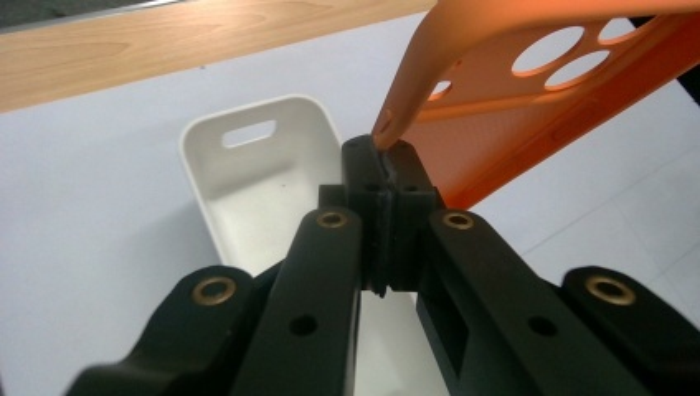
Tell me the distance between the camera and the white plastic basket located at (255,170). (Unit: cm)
30.2 centimeters
